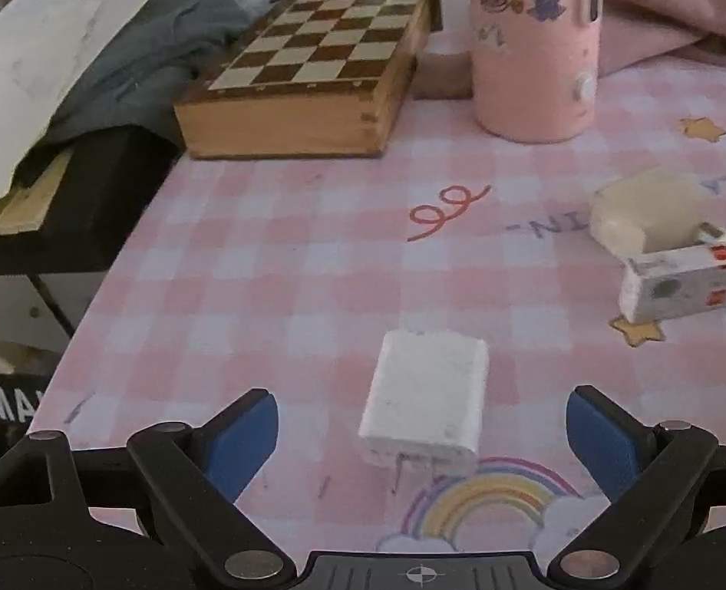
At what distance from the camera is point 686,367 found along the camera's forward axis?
224mm

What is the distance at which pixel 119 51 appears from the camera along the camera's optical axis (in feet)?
1.328

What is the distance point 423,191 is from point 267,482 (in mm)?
193

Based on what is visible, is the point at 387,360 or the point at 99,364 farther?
the point at 99,364

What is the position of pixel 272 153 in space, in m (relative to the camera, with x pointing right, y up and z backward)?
(-0.063, 0.096, -0.380)

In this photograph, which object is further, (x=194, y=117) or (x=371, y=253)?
(x=194, y=117)

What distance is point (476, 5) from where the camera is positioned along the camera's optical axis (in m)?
0.314

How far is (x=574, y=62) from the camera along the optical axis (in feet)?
1.022

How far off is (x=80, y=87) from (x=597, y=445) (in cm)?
44.1

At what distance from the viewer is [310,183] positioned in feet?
1.176

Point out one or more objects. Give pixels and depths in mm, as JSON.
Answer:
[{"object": "wooden chess box", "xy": [315, 67], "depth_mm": 369}, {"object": "pink cylinder appliance", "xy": [534, 14], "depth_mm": 290}, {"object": "white charger block", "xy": [427, 403], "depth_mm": 208}]

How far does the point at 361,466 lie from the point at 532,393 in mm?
77

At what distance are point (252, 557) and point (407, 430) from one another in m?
0.140

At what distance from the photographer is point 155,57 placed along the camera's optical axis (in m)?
0.413

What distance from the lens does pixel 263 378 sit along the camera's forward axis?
259 mm

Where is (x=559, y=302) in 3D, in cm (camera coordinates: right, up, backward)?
(9.3, -0.4, -26.2)

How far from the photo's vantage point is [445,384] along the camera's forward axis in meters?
0.212

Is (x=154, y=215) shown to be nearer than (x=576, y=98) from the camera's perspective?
No
